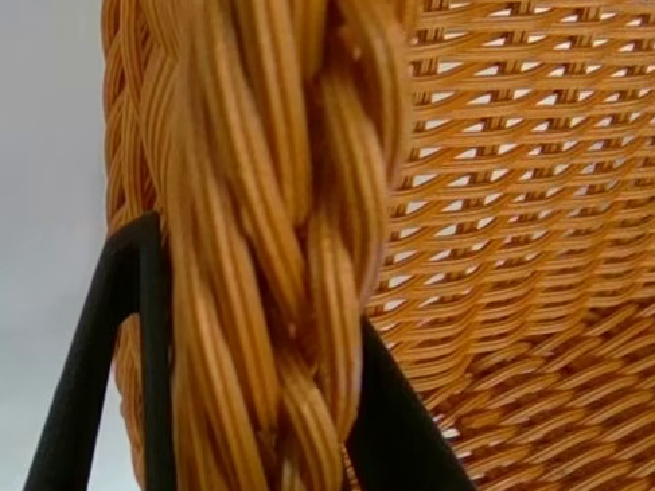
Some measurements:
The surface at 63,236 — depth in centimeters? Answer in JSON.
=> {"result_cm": 28.8}
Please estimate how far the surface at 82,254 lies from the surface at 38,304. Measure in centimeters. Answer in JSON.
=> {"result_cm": 2.3}
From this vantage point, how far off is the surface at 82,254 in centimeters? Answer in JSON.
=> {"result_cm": 29.5}
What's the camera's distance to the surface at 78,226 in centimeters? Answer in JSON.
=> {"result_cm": 29.0}
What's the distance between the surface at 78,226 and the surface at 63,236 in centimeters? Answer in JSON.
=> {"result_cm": 0.6}
